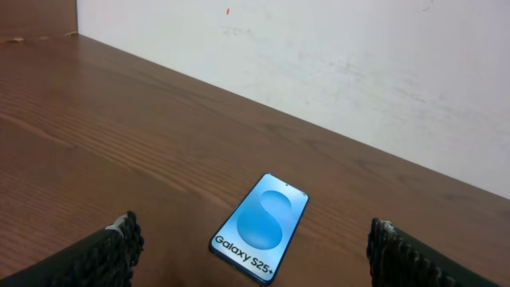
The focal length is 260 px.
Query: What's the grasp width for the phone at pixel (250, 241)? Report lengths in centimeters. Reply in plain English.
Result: I'd estimate 7.4 cm.
